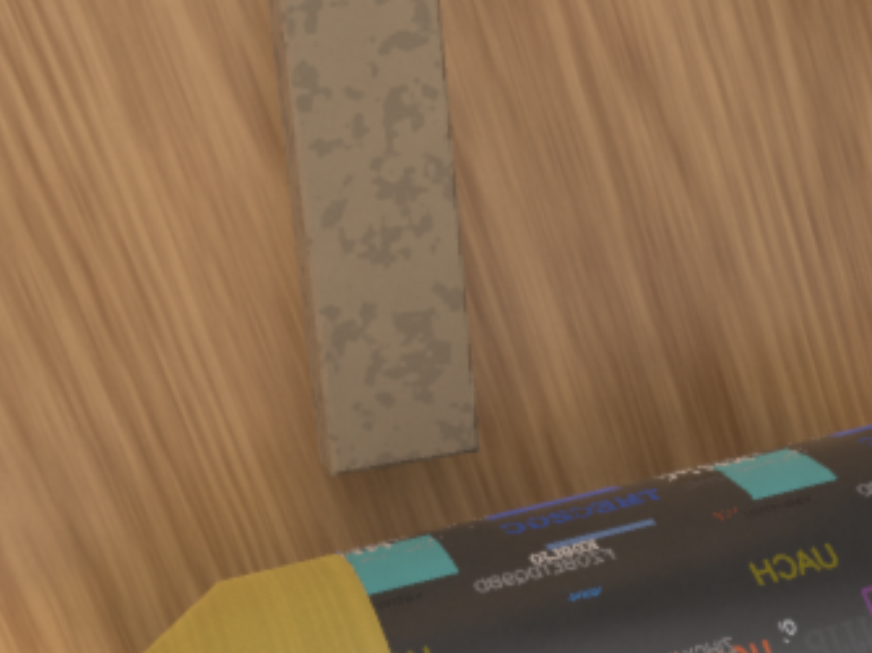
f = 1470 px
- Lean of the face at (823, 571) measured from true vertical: 40°
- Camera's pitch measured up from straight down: 19°
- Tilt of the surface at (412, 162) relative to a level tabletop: 0°
